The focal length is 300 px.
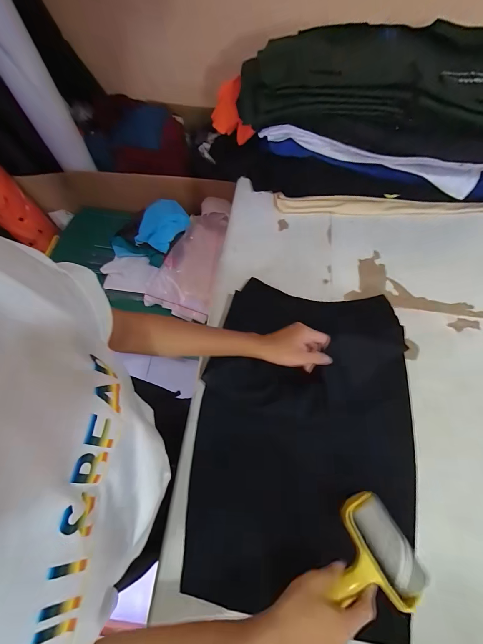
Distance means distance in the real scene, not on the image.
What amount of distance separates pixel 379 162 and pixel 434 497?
0.63 m

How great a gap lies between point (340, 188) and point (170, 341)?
0.53 meters

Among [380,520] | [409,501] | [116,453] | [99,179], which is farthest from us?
[99,179]

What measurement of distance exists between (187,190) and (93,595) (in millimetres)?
1122

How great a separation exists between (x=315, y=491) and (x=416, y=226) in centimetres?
60.0

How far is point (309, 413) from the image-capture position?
1.473 feet

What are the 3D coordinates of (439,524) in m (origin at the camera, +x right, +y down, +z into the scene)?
(0.287, 0.292, 0.429)

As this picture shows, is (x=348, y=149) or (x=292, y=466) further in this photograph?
(x=348, y=149)

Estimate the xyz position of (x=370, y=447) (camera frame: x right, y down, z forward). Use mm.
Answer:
(229, 224, 529)

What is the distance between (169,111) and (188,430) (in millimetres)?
1322

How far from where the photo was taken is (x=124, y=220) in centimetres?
118.1

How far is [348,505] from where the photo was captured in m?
0.39

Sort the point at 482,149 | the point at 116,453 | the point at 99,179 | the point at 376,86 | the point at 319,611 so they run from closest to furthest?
the point at 116,453
the point at 319,611
the point at 376,86
the point at 482,149
the point at 99,179

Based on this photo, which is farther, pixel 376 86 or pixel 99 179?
pixel 99 179

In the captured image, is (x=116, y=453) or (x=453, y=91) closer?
(x=116, y=453)

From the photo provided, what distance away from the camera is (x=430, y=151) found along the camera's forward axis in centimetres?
60.1

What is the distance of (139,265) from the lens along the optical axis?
105.1cm

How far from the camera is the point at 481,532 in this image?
1.365 ft

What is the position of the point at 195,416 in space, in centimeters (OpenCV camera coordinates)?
(-7.3, 15.0, 47.3)

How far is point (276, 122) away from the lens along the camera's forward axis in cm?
58.8

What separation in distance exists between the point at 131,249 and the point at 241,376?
806mm

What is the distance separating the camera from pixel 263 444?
0.58 meters

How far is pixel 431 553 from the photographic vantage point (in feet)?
1.35
